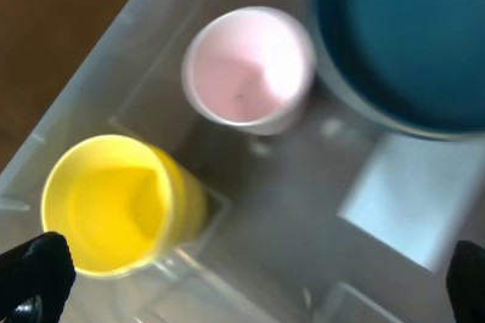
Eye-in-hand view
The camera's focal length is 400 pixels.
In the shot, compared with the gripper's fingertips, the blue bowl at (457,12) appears higher.
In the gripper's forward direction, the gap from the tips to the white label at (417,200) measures 17.6 cm.
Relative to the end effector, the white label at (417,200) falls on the right.
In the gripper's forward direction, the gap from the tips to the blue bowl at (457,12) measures 23.0 cm.
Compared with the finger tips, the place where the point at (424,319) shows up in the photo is lower.
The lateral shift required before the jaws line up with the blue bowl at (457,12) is 15.0 cm to the right.
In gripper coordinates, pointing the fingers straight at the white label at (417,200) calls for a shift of 12.2 cm to the right and 10.4 cm down.
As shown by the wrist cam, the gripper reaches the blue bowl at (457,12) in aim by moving up.
